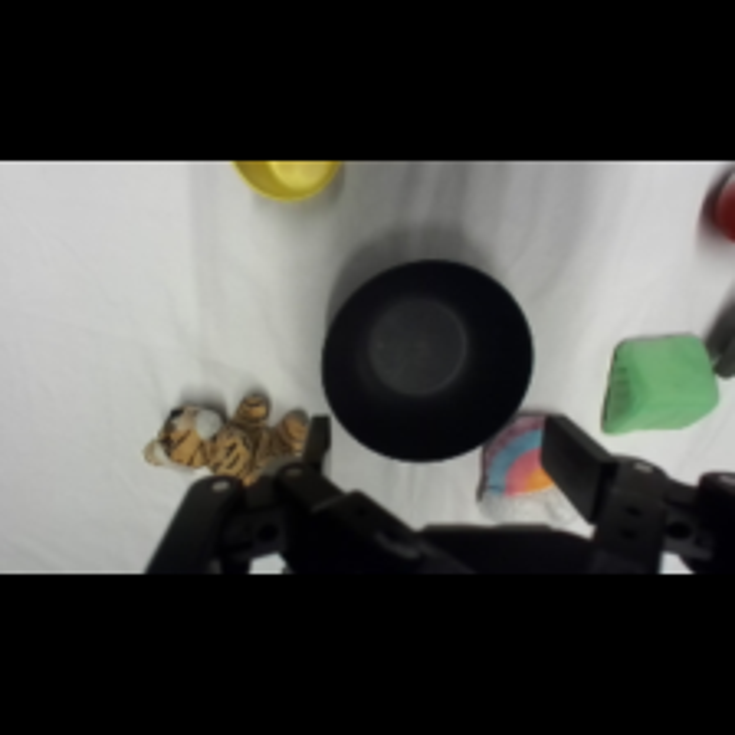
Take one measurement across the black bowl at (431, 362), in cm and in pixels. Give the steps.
Real size: about 17.8 cm
Edges: (353, 435), (499, 289)
Size in pixels = sqrt((499 - 353)^2 + (435 - 289)^2) = 206 px
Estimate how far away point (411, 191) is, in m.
0.344
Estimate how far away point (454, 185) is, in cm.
34.3
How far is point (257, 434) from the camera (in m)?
0.380
